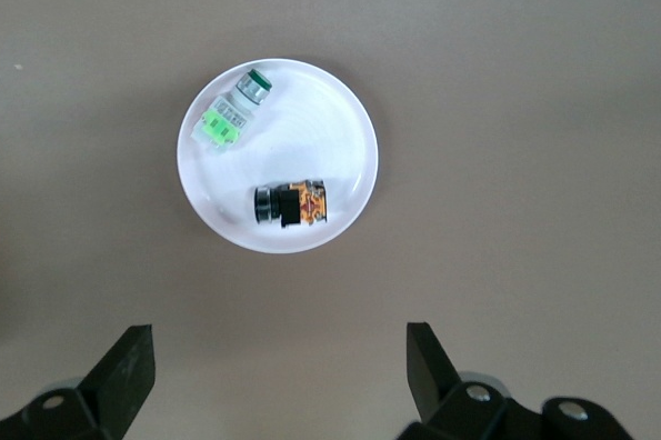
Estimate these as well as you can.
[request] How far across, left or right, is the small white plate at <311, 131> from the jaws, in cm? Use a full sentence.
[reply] The horizontal offset in the image from the tool tip to the small white plate at <311, 131> is 1.7 cm to the right.
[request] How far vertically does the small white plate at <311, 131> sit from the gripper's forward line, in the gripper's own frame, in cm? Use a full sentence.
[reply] The up/down offset of the small white plate at <311, 131> from the tool axis, in the gripper's own frame, is 7.2 cm up.
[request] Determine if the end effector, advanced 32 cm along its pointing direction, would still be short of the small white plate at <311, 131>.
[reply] no
